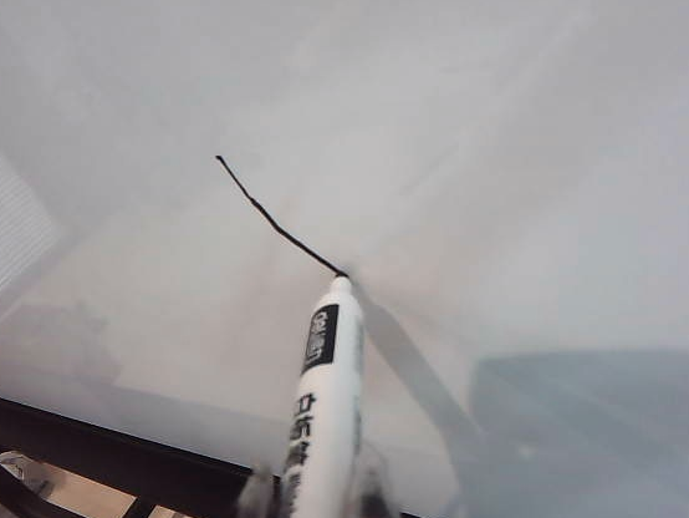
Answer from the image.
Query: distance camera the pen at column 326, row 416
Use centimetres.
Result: 11.5
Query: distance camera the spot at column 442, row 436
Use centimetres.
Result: 23.0
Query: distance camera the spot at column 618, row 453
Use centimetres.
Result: 18.3
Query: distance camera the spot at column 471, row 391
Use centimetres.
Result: 20.1
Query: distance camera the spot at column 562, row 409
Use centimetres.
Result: 18.4
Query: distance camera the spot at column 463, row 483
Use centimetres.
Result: 24.9
